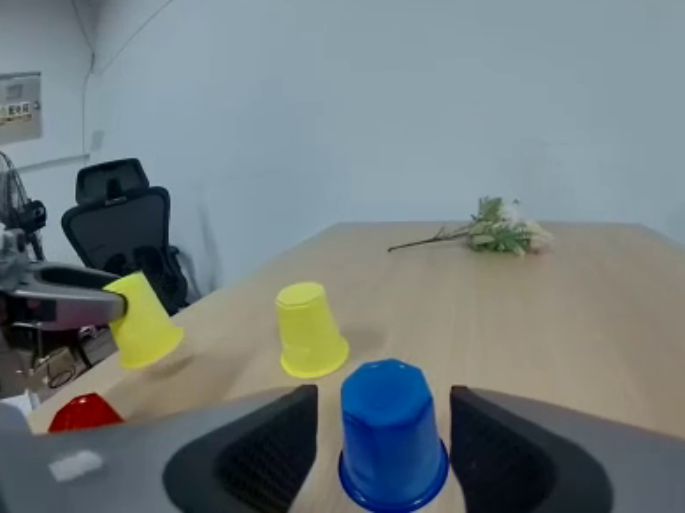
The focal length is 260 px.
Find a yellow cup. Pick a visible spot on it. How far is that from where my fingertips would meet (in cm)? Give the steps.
Where the fingertips would meet: pixel (362, 382), depth ≈ 10.7 cm
Yellow cup: pixel (315, 348), depth ≈ 24.1 cm
Ahead = object depth − fingertip depth = 24.1 − 10.7 = 13.4 cm
Right of the fingertips ≈ -5.3 cm
Down from the fingertips ≈ 3.4 cm
Straight-line distance = √(ahead² + right² + down²) = √(13.4² + (-5.3)² + 3.4²) = 14.8 cm
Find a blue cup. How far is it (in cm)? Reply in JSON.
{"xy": [392, 457], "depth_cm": 11.2}
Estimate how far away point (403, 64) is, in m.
0.77
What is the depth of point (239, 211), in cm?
119.9
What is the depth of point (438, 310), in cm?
34.0
